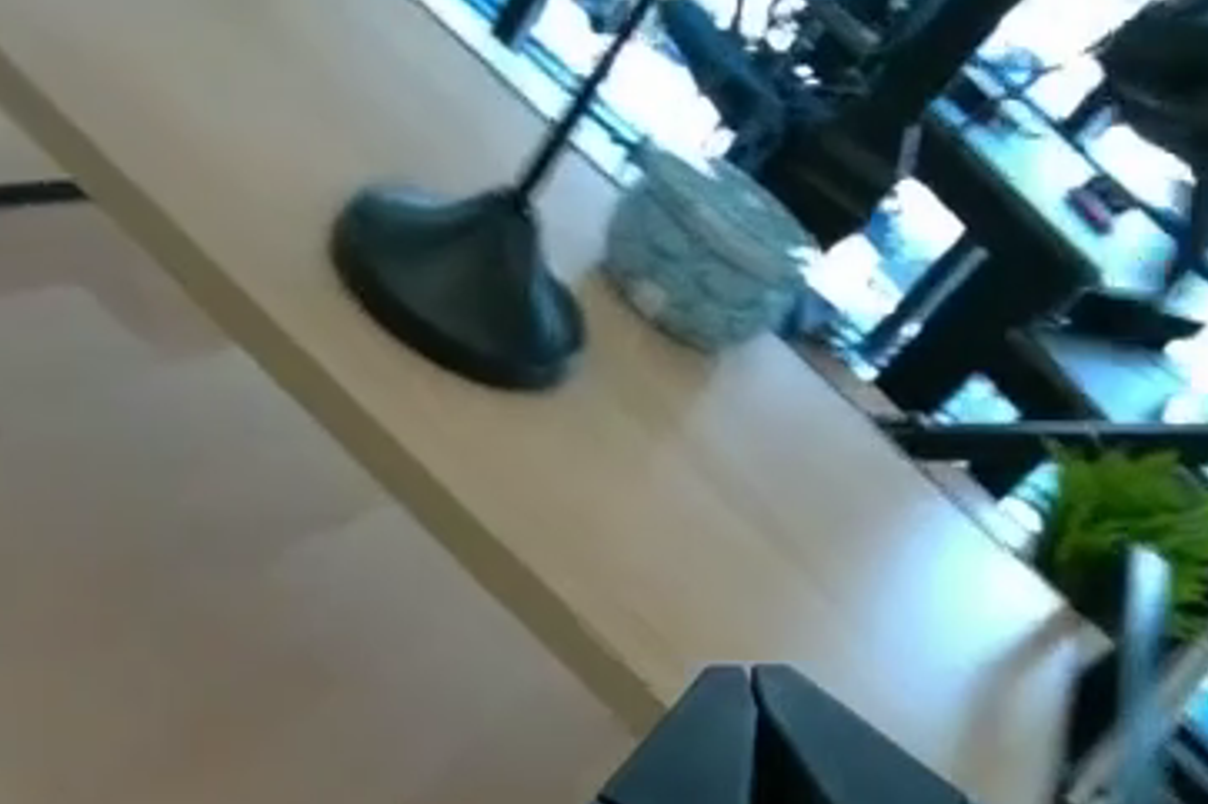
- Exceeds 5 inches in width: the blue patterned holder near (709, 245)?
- No.
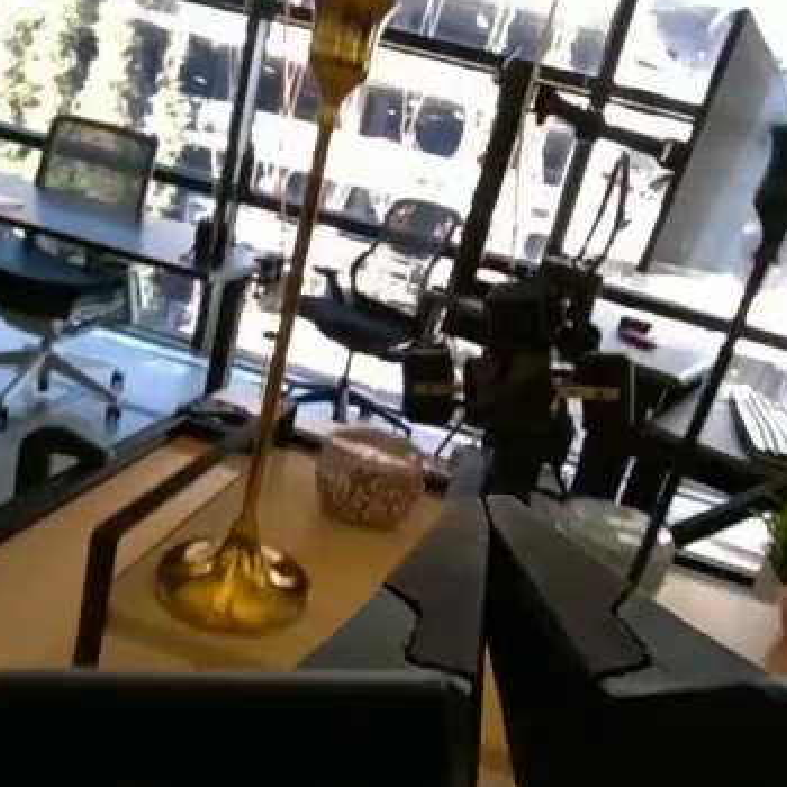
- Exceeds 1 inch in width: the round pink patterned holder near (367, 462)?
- Yes.
